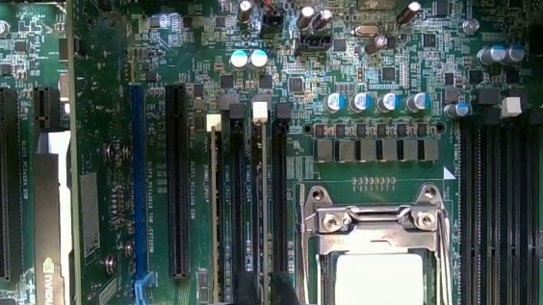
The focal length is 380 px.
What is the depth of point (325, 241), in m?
0.180
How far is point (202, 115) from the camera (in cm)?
18.4
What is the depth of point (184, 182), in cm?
18.2
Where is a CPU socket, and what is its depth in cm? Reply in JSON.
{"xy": [380, 255], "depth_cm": 18.1}
